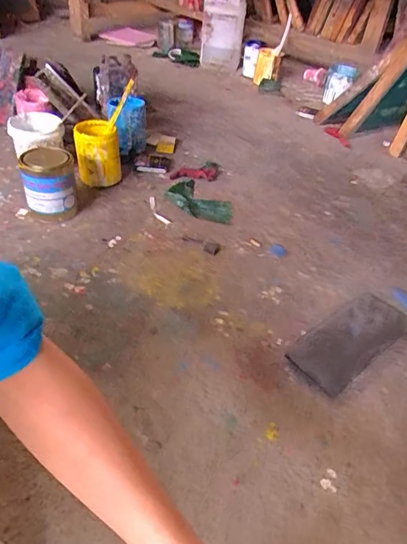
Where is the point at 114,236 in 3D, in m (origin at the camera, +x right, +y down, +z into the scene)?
(-0.192, -0.076, 0.899)

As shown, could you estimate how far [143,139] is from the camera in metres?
1.140

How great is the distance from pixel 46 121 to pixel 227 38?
1.109 m

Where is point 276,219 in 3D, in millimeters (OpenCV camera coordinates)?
(175, -125, 997)

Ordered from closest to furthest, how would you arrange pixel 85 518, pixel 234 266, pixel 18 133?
1. pixel 85 518
2. pixel 234 266
3. pixel 18 133

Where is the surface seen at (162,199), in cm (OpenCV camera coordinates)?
(-10.0, -17.7, 101.8)

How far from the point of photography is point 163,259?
0.855 m

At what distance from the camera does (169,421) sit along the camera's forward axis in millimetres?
584

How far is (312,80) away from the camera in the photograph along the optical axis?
5.950 ft

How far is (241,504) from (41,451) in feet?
0.998

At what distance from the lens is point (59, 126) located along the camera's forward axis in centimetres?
103.8

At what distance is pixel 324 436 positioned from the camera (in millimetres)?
577

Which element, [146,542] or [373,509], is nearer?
[146,542]

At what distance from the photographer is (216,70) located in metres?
1.920

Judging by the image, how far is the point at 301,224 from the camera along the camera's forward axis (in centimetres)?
100.0

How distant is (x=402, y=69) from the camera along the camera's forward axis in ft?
4.436

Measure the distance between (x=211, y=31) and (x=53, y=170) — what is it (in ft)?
4.333

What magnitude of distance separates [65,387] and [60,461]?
51mm

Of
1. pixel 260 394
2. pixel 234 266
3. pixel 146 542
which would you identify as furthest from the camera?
pixel 234 266

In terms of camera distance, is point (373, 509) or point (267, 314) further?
point (267, 314)

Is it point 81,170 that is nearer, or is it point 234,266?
point 234,266

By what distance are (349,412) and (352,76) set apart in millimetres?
1422

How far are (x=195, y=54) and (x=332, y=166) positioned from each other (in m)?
1.164
